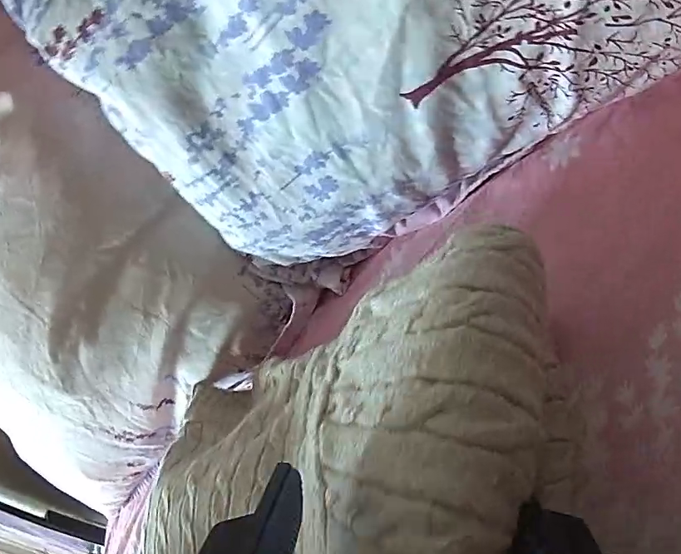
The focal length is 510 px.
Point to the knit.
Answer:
[398,553]

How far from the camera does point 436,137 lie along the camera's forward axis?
180 mm

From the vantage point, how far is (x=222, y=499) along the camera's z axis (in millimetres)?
193

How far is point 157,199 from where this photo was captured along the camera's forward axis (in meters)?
0.281

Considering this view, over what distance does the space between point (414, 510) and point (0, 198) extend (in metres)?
0.297

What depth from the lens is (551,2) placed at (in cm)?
12.9

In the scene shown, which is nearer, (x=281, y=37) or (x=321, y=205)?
(x=281, y=37)

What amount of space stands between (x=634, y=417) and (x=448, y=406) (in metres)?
0.057

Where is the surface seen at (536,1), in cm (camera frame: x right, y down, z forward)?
(5.5, -8.5, 13.0)

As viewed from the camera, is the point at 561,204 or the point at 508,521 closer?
the point at 508,521

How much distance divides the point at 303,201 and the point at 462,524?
0.522 feet

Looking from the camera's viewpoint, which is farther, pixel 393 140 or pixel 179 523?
pixel 179 523

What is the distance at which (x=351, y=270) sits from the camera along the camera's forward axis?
0.301 m

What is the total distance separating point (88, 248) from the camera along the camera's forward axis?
282 mm

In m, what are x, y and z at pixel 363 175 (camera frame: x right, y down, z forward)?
(0.009, -0.040, 0.202)

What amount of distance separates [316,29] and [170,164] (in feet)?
0.334

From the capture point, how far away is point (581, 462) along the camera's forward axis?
0.126m

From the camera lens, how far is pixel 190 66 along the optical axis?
189 millimetres
